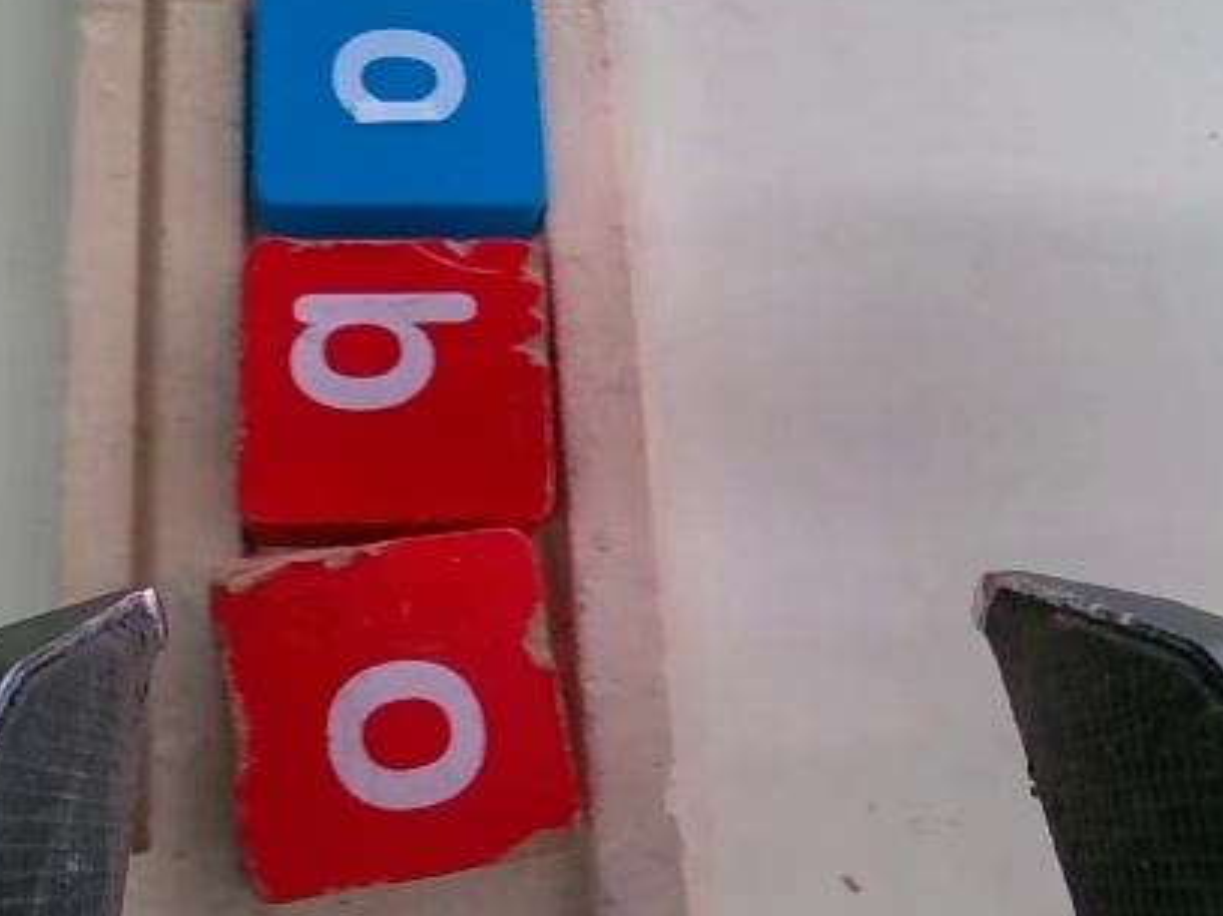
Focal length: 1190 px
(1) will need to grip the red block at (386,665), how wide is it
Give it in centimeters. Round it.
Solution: 3 cm.
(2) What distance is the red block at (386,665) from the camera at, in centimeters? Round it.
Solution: 11 cm.
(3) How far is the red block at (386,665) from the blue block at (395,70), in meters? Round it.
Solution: 0.06 m.
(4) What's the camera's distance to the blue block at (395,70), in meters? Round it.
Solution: 0.13 m.
